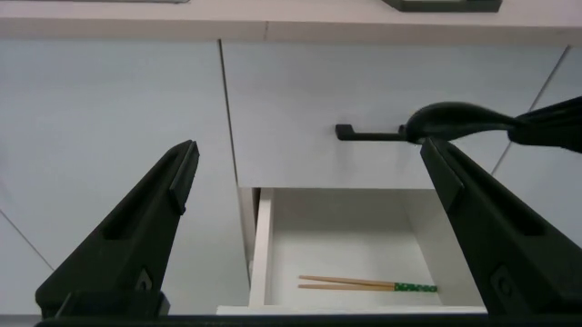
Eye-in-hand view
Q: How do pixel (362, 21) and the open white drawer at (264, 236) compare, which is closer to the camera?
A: pixel (362, 21)
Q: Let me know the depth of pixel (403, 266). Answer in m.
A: about 0.54 metres
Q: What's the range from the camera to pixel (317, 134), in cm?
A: about 38 centimetres
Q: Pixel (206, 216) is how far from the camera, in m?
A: about 0.47 metres
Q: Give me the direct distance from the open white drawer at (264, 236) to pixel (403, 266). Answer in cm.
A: about 28 centimetres
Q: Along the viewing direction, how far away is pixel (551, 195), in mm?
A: about 471 millimetres
